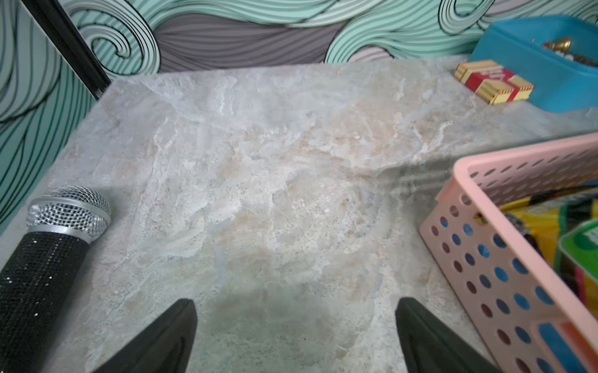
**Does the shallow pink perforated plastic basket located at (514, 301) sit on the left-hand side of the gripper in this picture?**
No

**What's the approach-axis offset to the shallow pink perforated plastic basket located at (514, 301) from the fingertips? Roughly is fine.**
0.02 meters

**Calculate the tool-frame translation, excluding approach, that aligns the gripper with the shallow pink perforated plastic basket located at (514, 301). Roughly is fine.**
Right by 0.13 meters, down by 0.02 meters

